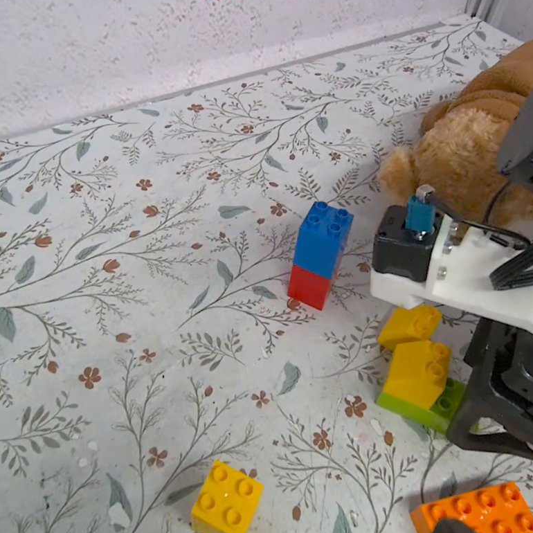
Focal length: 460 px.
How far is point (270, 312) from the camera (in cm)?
38.6
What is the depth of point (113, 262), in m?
0.42
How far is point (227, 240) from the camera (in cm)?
43.5
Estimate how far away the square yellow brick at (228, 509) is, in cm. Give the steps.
Physical span: about 3.2 cm
Edge pixels: (199, 496), (253, 520)
Span in the image = sqrt((253 - 199)^2 + (520 - 496)^2) = 59 px
Depth = focal length * physical span / span in the image = 460 * 3.2 / 59 = 24.9 cm
